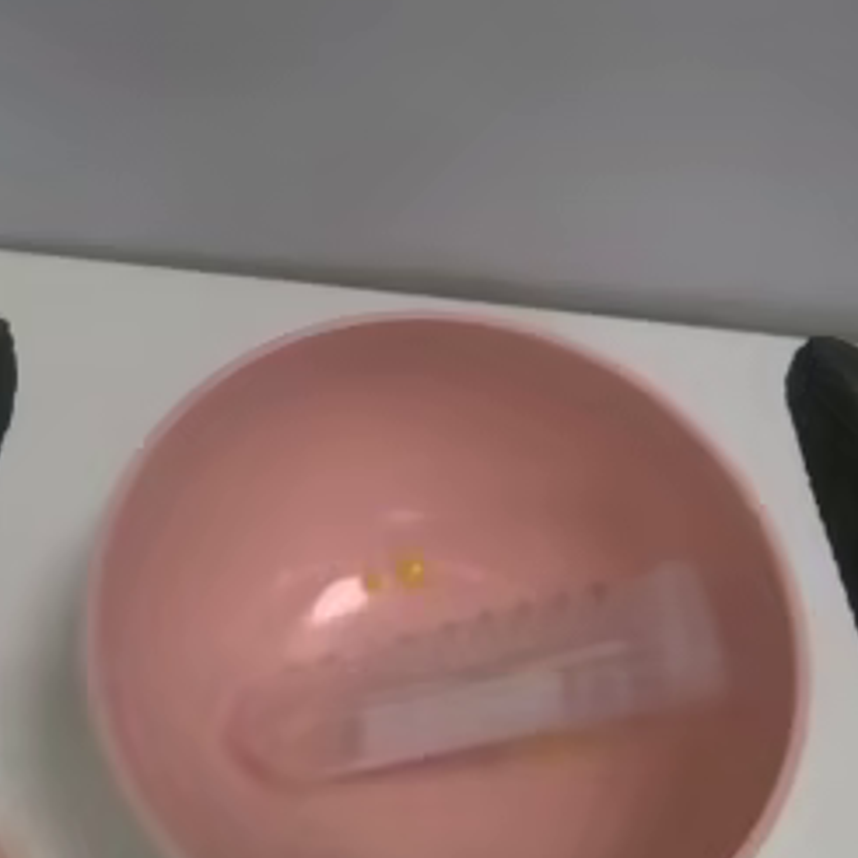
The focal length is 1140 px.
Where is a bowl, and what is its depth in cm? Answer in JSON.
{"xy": [208, 443], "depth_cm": 26.5}
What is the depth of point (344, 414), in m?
0.288
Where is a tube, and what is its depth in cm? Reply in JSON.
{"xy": [488, 695], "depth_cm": 29.0}
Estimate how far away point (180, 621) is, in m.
0.269
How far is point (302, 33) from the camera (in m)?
0.291
